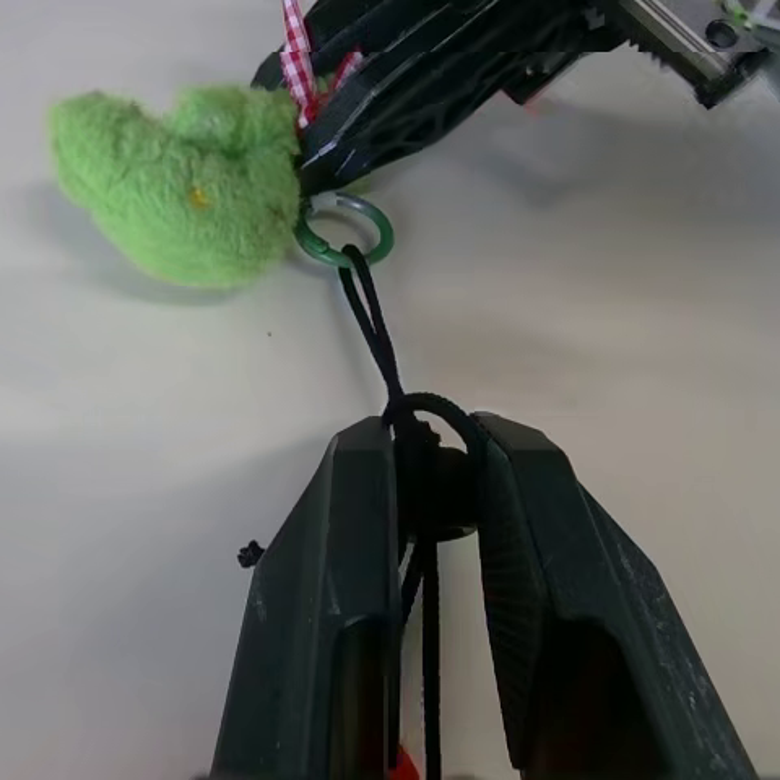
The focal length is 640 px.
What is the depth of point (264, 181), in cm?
12.2
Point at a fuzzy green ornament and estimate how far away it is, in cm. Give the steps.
Pixel: (192, 187)
Opposite edges: (67, 194), (297, 183)
Size in the image = √((297 - 67)² + (194 - 183)²) = 230 px
Physical size ≈ 4.3 cm
Distance = focal length × physical size / size in the image = 640 × 4.3 / 230 = 12.0 cm
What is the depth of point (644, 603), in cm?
6.4
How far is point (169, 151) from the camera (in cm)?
11.5
